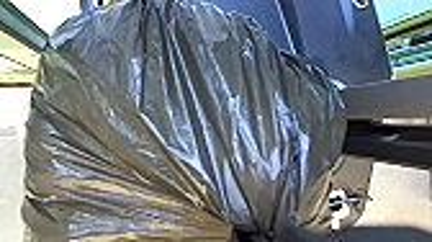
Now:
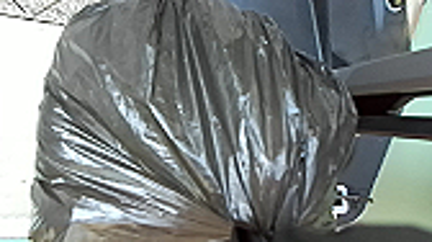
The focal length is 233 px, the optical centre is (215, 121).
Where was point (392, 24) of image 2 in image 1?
[362, 20]
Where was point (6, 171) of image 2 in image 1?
out of view
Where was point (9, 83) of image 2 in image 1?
out of view
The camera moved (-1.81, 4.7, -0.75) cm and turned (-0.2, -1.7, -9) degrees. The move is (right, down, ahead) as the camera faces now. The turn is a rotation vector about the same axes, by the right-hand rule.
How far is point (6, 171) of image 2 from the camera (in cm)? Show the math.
Same point in image 1: out of view, so can't triangulate
Depth by eye ≈ 61.8 cm
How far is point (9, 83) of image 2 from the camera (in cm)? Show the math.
Same point in image 1: out of view, so can't triangulate
Depth by eye ≈ 59.8 cm
